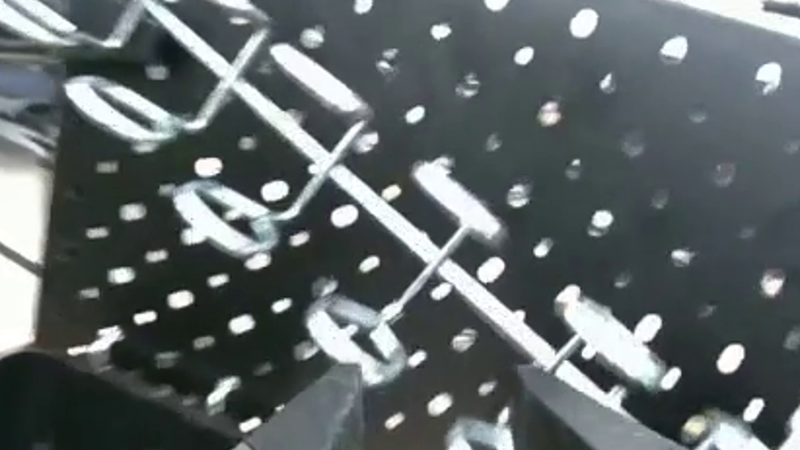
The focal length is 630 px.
1. my fingertips and the peg board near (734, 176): how far apart?
0.122 meters.
2. How far ahead, along the approach direction, is the thin metal rod near (491, 310) from the gripper fingers?
0.093 meters.
3. For alignment with the thin metal rod near (491, 310), would you move the gripper left or right?
Right.
